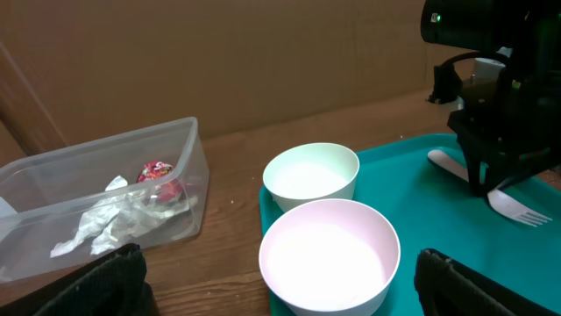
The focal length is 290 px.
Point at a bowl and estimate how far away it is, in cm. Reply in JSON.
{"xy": [330, 251], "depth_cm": 28.0}
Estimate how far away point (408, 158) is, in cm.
40.7
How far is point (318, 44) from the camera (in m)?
0.552
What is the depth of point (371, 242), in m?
0.266
